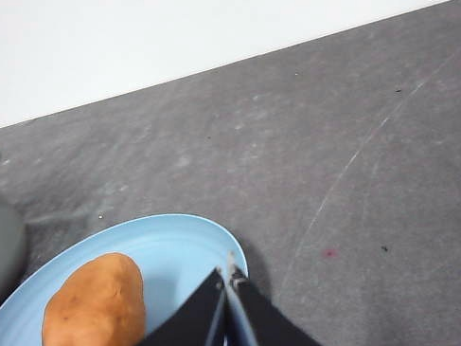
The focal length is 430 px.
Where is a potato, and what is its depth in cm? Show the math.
Location: (94, 307)
Opposite edges: (46, 305), (144, 305)
Apparent size = 144 - 46 = 98 px
Physical size ~ 5.8 cm
Depth = focal length * physical size / apparent size = 430 * 5.8 / 98 = 25.4 cm
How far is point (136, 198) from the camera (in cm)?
45.8
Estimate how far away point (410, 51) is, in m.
0.544
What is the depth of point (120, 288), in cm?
26.3
